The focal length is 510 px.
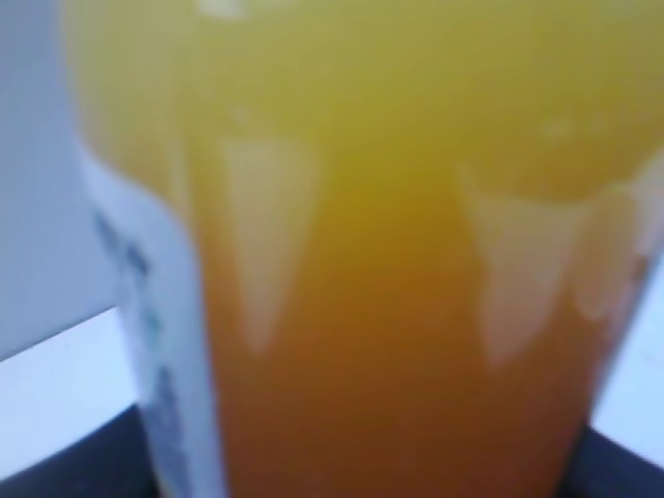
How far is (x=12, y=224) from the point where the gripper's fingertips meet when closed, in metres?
0.25

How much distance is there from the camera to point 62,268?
307mm

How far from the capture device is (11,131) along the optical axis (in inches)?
10.69

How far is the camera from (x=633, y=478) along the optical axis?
0.07 metres

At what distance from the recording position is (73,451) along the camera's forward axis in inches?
2.78

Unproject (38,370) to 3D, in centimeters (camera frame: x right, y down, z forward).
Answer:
(-15.7, 7.2, 27.3)

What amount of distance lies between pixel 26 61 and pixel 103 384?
17.1 centimetres

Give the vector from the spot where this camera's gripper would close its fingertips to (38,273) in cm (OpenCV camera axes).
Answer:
(-17.5, -1.0, 18.0)

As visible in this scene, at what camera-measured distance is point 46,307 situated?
0.31 meters

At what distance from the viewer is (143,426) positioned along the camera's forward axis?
0.08 m

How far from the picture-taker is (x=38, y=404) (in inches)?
9.92

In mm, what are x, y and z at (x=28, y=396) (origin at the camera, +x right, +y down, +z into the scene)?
(-153, 81, 257)

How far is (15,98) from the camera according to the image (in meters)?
0.27

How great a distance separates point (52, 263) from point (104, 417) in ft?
0.36

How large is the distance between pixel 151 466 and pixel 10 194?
0.27m

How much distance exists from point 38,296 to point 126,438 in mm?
269

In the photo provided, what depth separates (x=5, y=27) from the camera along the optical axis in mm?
255

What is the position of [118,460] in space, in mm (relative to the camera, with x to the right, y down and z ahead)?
(-29, 30, 69)

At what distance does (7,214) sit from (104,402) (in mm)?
119
